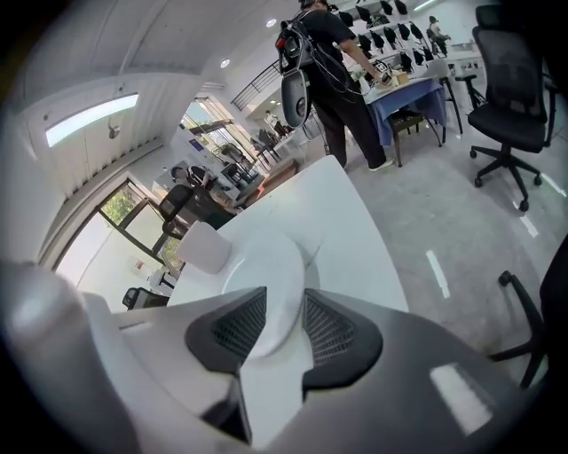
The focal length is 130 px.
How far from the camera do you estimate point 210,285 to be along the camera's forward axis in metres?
0.238

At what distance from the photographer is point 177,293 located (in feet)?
1.175

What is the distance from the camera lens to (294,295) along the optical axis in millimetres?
115

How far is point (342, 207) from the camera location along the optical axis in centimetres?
14.7

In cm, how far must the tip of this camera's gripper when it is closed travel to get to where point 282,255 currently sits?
5.7

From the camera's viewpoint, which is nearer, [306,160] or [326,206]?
[326,206]

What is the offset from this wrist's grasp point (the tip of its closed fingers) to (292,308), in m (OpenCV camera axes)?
(0.012, 0.022, 0.001)

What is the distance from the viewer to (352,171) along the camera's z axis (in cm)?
146.2

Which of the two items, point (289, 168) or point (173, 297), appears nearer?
point (173, 297)

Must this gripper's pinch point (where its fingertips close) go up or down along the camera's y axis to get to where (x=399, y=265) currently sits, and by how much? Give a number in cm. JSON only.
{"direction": "down", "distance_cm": 19.3}

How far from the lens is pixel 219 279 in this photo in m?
0.226

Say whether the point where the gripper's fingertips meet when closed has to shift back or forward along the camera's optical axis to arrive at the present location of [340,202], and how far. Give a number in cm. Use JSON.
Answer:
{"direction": "forward", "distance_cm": 4.8}

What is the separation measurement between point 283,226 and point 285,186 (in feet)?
0.440

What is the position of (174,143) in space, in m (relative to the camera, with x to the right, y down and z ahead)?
(-3.049, -2.196, 2.683)

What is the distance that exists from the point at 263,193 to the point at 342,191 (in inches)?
106.43

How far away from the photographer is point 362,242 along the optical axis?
0.106 metres

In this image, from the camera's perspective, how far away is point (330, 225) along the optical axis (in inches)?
5.61

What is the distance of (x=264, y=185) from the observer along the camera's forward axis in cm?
288.1

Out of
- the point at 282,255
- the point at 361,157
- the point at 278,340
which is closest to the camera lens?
the point at 278,340

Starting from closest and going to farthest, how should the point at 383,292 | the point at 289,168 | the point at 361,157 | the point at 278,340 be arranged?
the point at 383,292 → the point at 278,340 → the point at 361,157 → the point at 289,168

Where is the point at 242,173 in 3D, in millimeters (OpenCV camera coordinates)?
(-1440, -1660, 4134)

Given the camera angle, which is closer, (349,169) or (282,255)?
(282,255)

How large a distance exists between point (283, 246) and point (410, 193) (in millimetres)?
1192

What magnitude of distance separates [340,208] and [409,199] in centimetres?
109.3

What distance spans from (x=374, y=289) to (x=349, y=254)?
3.6cm

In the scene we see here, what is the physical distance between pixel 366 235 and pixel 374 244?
0.012 metres

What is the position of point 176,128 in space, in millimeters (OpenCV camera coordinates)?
(-2667, -2317, 2272)
